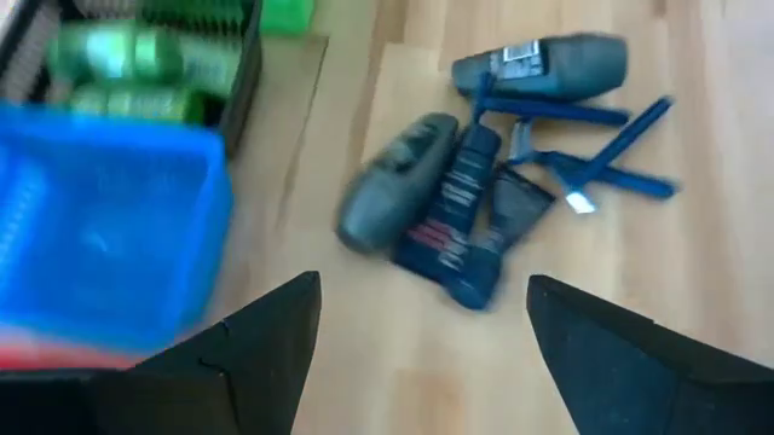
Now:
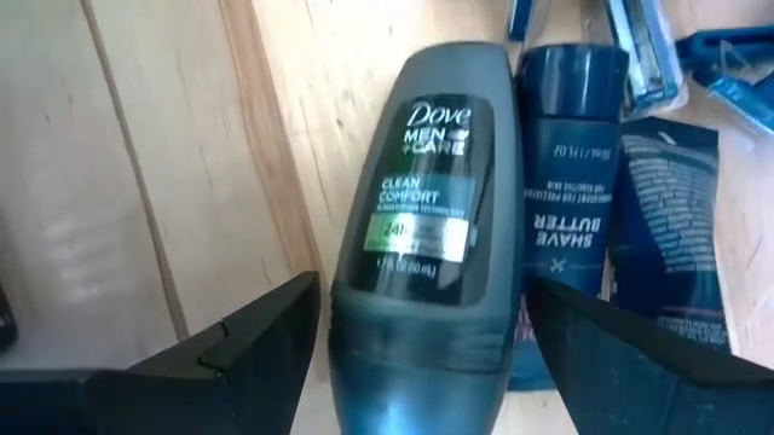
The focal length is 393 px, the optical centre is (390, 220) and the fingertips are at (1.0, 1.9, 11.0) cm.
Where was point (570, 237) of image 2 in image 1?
[458, 197]
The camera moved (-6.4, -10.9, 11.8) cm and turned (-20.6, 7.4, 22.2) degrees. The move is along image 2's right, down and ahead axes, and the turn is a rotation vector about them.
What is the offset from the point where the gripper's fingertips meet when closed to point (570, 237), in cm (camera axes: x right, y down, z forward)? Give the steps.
Match in image 1: (458, 197)
Lens distortion: small
Without the rotation = (458, 197) rotated by (20.6, -7.4, -22.2) degrees = (368, 33)
Disparity in y = 33 − 237 = -204 px
Pixels from centre = 33 − 220 = -187 px
Depth = (focal length × move down − pixels from centre × move ahead) ÷ disparity = (393 × (-10.9) − (-187) × 11.8) ÷ (-204) = (-4283.7 − (-2206.6)) ÷ (-204) = -2077.1 ÷ (-204) = 10.2 cm
Right of the camera = (x − centre x) × depth ÷ focal length = (570 − 390) × 10.2 ÷ 393 = 4.7 cm
Down from the camera = (y − centre y) × depth ÷ focal length = (237 − 220) × 10.2 ÷ 393 = 0.4 cm
From the fingertips = (right, down, depth) − fingertips = (4.7, 0.4, 10.2) − (1.0, 1.9, 11.0) = (3.7, -1.5, -0.8) cm
Between the fingers? maybe
